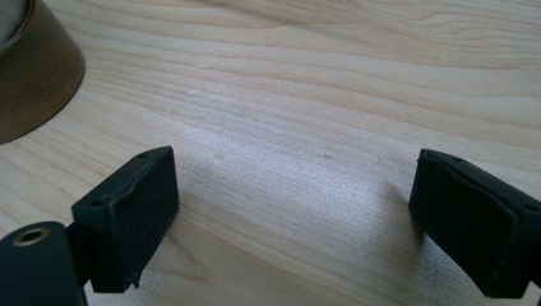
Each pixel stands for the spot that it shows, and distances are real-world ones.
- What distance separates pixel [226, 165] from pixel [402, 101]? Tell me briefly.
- Going straight from pixel [226, 165] to pixel [402, 101] covers 80 millimeters.
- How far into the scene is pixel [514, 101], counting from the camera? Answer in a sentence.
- As far as I can tell, pixel [514, 101] is 120 millimeters from the camera.
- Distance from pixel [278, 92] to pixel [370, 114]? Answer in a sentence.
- A string stretched from pixel [370, 114] to pixel [278, 92] would measure 40 millimeters.
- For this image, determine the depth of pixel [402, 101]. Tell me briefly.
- Looking through the camera, pixel [402, 101] is about 120 millimeters away.
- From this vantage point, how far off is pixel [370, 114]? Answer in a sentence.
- From the viewpoint of this photo, pixel [370, 114] is 117 millimeters away.
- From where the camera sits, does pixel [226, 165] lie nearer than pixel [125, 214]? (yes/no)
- No
